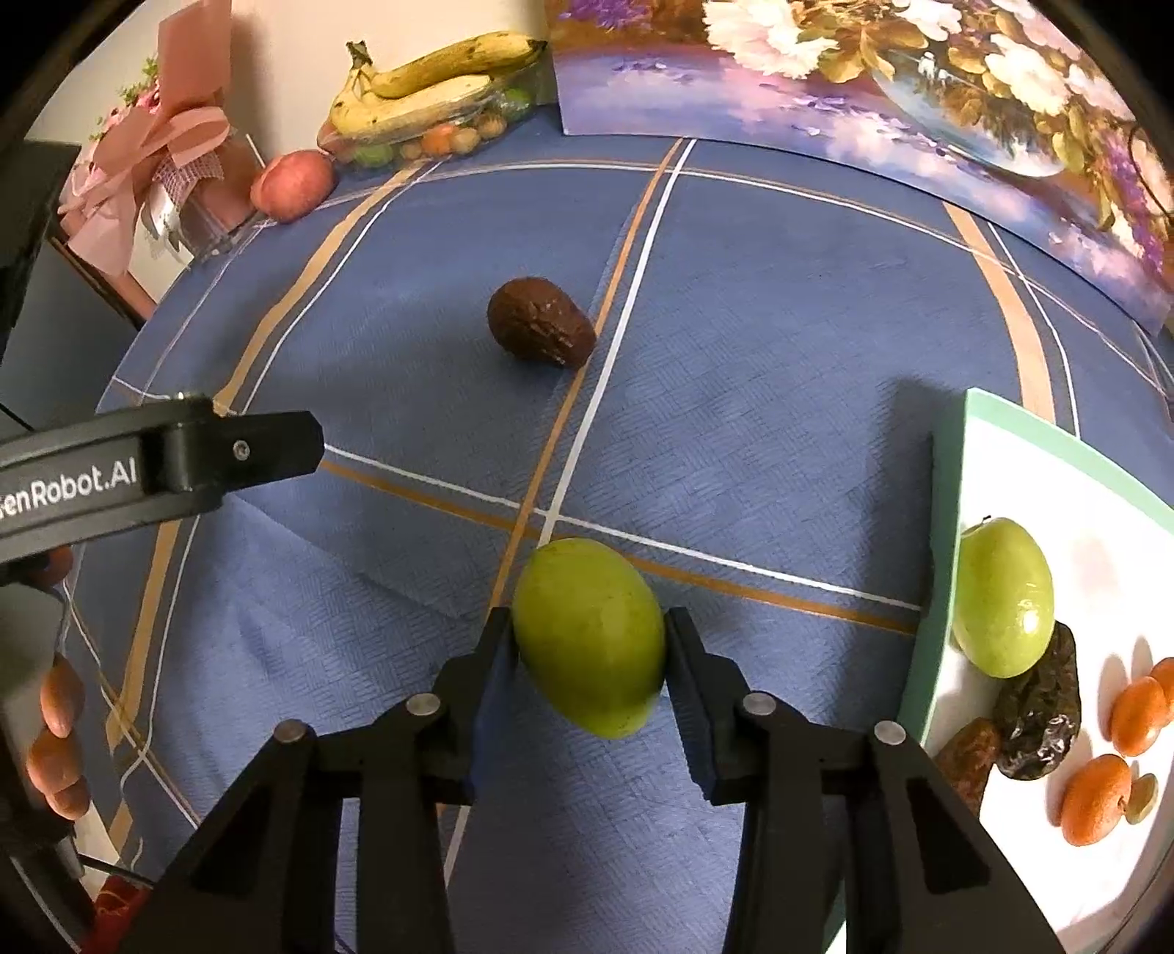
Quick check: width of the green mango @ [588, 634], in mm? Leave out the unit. 36
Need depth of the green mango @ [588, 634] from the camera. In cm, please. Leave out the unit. 9.6
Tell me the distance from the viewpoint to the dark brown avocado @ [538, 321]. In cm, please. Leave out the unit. 15.0
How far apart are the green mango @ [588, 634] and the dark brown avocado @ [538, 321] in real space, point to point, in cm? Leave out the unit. 10.9
